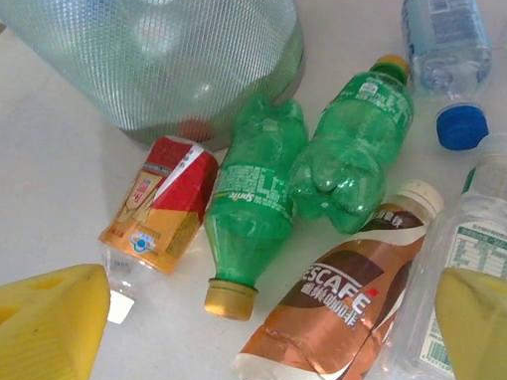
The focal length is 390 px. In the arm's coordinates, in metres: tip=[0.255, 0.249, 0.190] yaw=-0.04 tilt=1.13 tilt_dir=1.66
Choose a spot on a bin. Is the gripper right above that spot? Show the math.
Bin: at (151, 26)
Where the gripper would land: (334, 362)
Offset right in the picture ≈ -0.086 m
Offset up in the picture ≈ 0.174 m
Picture right, in the arm's axes = (cos(yaw), sin(yaw)) = (cos(-0.04), sin(-0.04)) = (0.999, -0.040)
Picture up, in the arm's axes = (-sin(yaw), cos(yaw)) = (0.040, 0.999)
Move = offset right × picture right + offset up × picture up = -0.086 × (0.999, -0.040) + 0.174 × (0.040, 0.999) = (-0.079, 0.177) m
Goal = tip + move = (0.255, 0.249) + (-0.079, 0.177) = (0.176, 0.426) m
Distance to move = √((-0.079)² + 0.177²) = 0.194 m
Lined up (within 0.02 m)? 0.194 ≥ 0.02, so no
